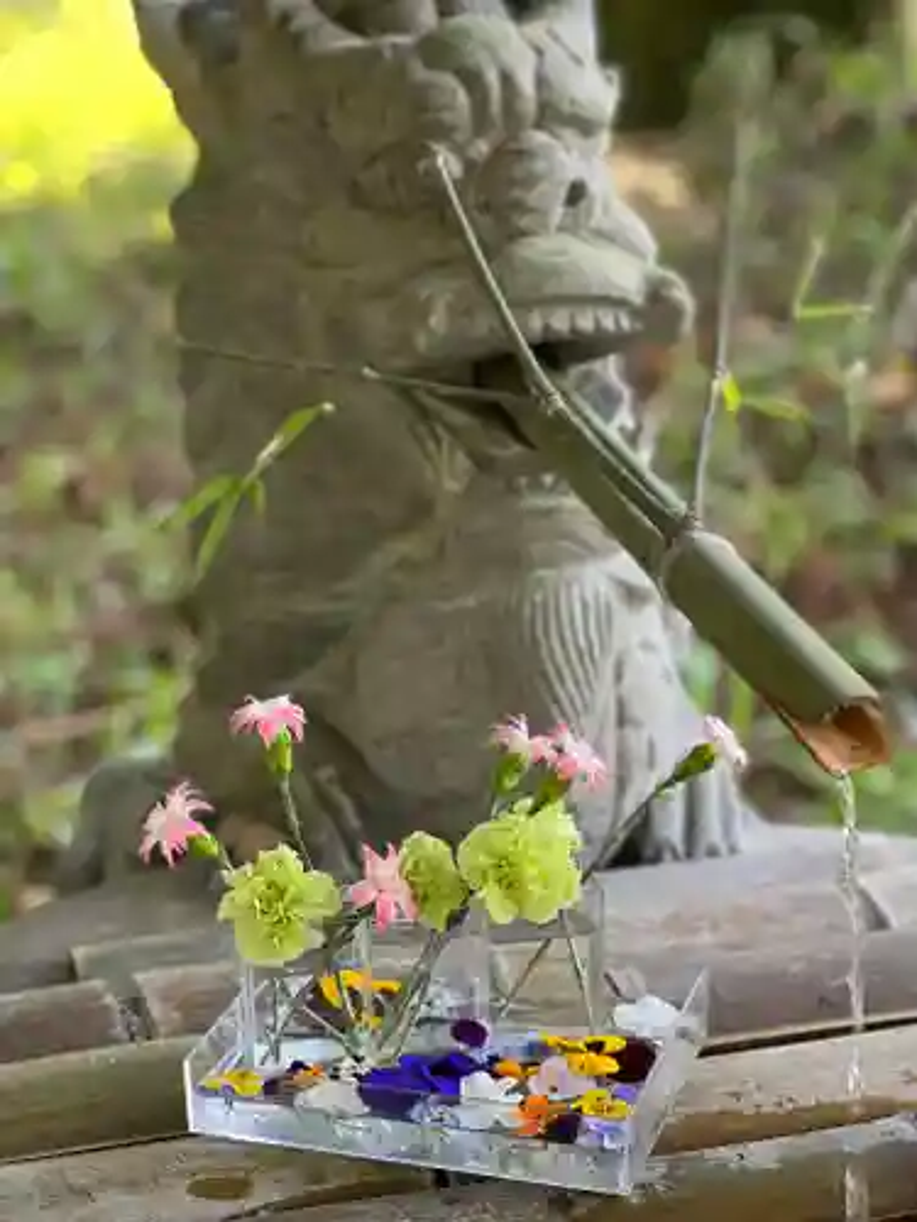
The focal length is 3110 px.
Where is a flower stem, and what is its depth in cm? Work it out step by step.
Location: (412, 998)
Opposite edges: (390, 1054), (438, 934)
Size in pixels = sqrt((438 - 390)**2 + (1054 - 934)**2) = 129 px
Actual size ~ 6.2 cm
Depth = focal length * actual size / size in pixels = 3110 * 6.2 / 129 = 149.5 cm
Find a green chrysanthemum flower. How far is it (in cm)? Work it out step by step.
Location: (277, 907)
Opposite edges: (238, 949), (316, 871)
Size in pixels = sqrt((316 - 238)**2 + (949 - 871)**2) = 110 px
Actual size ~ 5.1 cm
Depth = focal length * actual size / size in pixels = 3110 * 5.1 / 110 = 144.2 cm
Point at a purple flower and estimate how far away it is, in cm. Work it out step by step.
Location: (414, 1081)
Opposite edges: (360, 1096), (478, 1064)
Size in pixels = sqrt((478 - 360)**2 + (1096 - 1064)**2) = 122 px
Actual size ~ 5.7 cm
Depth = focal length * actual size / size in pixels = 3110 * 5.7 / 122 = 145.3 cm
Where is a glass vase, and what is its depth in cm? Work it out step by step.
Location: (456, 1052)
Opposite edges: (187, 1061), (695, 1052)
Size in pixels = sqrt((695 - 187)**2 + (1061 - 1052)**2) = 508 px
Actual size ~ 24.4 cm
Depth = focal length * actual size / size in pixels = 3110 * 24.4 / 508 = 149.4 cm
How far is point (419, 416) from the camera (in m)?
1.787
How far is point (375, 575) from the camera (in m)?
1.841
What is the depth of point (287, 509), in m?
1.853
